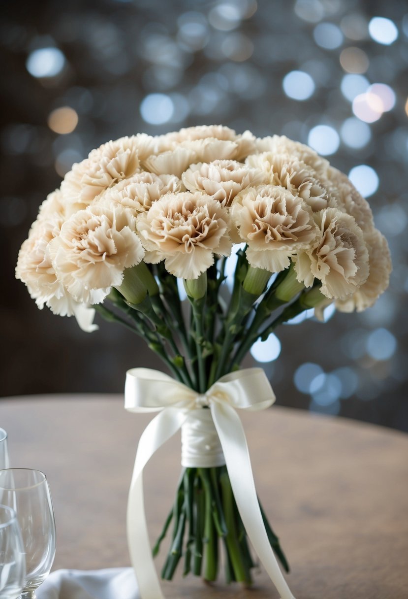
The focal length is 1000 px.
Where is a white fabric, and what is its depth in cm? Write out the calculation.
Position in the image: (200, 441)
Opposite edges: (196, 410), (204, 467)
Size in the image = √((204 - 196)² + (467 - 410)²) = 58 px
True size ≈ 4.6 cm
Distance from the camera = focal length × true size / size in the image = 1000 × 4.6 / 58 = 79.3 cm
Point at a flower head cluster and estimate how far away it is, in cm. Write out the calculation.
Position in the image: (202, 218)
Opposite edges: (34, 224), (372, 218)
Size in the image = √((372 - 34)² + (224 - 218)²) = 338 px
True size ≈ 24.0 cm
Distance from the camera = focal length × true size / size in the image = 1000 × 24.0 / 338 = 71.0 cm
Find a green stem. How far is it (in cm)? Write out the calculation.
Position in the image: (232, 532)
Opposite edges: (224, 467), (243, 582)
Size in the image = √((243 - 224)² + (582 - 467)²) = 117 px
True size ≈ 9.2 cm
Distance from the camera = focal length × true size / size in the image = 1000 × 9.2 / 117 = 78.6 cm
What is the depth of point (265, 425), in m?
1.126
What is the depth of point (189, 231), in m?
0.675
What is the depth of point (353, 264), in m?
0.696
